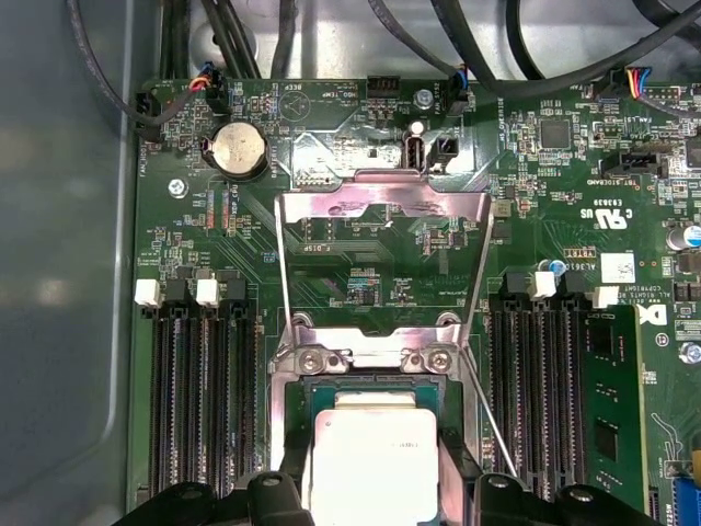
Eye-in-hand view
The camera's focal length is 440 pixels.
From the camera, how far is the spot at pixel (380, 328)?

Looks like 0.163 metres.

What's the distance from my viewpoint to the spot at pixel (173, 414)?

0.157 metres, roughly.

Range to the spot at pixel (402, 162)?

0.164 metres from the camera.

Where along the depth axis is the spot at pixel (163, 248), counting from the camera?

Depth: 0.164 metres.

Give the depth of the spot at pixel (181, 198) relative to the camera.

Its depth is about 0.166 metres.

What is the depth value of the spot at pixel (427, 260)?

It's 0.165 metres away.

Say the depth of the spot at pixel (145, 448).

The spot at pixel (145, 448) sits about 0.156 metres away.

